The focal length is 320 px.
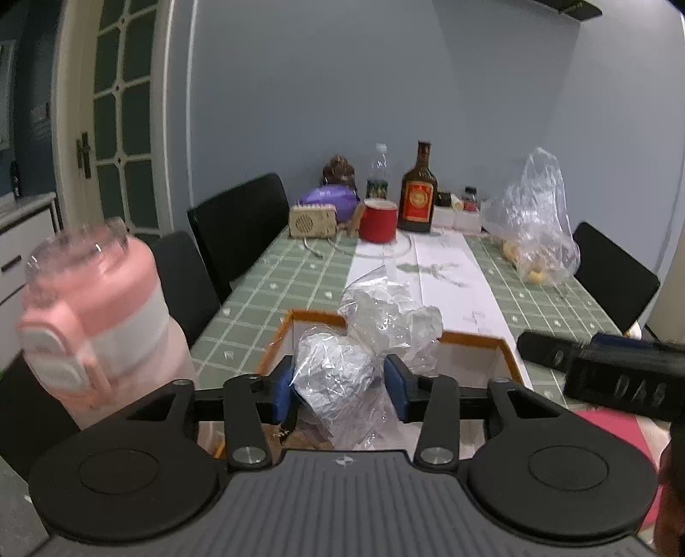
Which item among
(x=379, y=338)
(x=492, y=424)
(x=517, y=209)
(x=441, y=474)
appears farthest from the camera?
(x=517, y=209)

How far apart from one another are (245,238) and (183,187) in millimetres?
565

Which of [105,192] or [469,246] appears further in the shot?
[105,192]

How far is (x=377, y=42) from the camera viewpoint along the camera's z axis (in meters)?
0.73

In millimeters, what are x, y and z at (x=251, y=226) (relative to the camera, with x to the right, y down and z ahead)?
(-207, -134, 686)

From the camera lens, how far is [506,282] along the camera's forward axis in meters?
0.62

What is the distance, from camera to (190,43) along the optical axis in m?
0.75

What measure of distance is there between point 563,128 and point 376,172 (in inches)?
25.70

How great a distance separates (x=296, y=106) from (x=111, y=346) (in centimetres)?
94.8

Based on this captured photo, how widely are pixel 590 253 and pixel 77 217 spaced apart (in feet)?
6.96

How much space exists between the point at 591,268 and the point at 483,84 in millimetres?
612

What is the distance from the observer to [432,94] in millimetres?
786

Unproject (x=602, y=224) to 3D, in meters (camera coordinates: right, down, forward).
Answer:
(0.958, -0.227, 0.879)

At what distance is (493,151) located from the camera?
84.0 centimetres

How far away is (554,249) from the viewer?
1.932ft

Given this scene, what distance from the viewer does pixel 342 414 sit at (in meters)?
0.13

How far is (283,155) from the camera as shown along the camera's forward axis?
927 millimetres

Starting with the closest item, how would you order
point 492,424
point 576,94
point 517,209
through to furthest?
point 492,424 → point 517,209 → point 576,94

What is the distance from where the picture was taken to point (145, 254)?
11.1 cm

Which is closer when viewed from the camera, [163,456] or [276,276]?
[163,456]

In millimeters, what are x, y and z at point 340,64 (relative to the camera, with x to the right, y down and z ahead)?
(-9, -648, 772)

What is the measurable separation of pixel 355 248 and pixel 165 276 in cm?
42.4

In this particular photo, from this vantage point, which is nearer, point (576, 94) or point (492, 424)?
point (492, 424)
